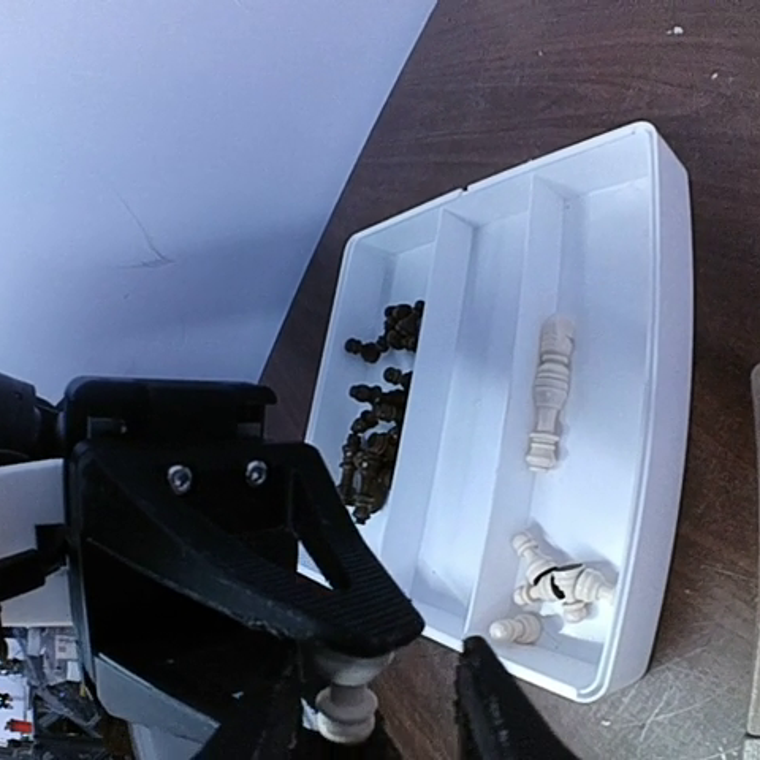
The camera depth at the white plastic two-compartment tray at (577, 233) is 29.4 cm.
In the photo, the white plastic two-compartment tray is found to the right of the gripper.
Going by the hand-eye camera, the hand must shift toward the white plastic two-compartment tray up.
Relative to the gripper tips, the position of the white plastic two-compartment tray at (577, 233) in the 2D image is higher.
